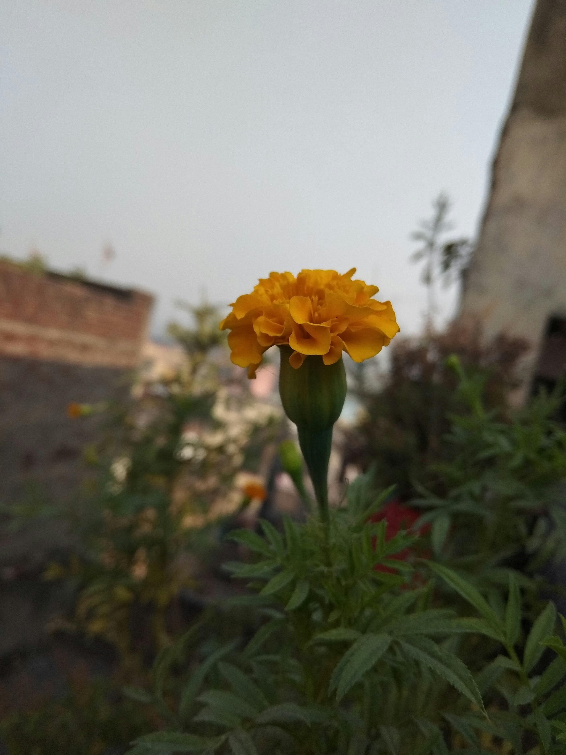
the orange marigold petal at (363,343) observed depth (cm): 16
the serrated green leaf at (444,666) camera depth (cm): 14
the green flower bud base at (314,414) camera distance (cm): 16
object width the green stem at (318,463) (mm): 7
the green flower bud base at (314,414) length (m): 0.05
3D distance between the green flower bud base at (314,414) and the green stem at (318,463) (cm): 2
